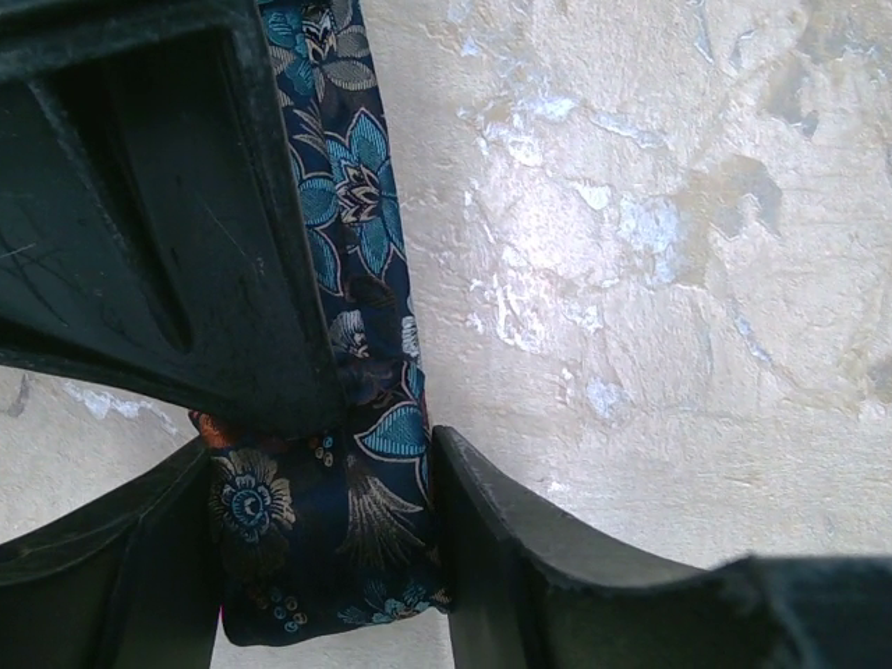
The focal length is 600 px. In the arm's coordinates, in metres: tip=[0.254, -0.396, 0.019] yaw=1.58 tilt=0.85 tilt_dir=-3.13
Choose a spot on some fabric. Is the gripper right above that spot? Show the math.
Fabric: pixel (322, 516)
Spot straight below the gripper: (336, 436)
Gap right in the picture: about -0.001 m
Gap up in the picture: about -0.011 m
Picture right, in the arm's axes = (cos(yaw), sin(yaw)) = (cos(1.58), sin(1.58)) = (-0.009, 1.000)
Picture up, in the arm's axes = (-sin(yaw), cos(yaw)) = (-1.000, -0.009)
Move = gap right * picture right + gap up * picture up = -0.001 * (-0.009, 1.000) + (-0.011) * (-1.000, -0.009) = (0.011, -0.001) m
Target = tip + move = (0.254, -0.396) + (0.011, -0.001) = (0.265, -0.397) m
Distance to move = sqrt(0.011^2 + (-0.001)^2) = 0.011 m
Lined up (within 0.02 m)? 0.011 < 0.02, so yes
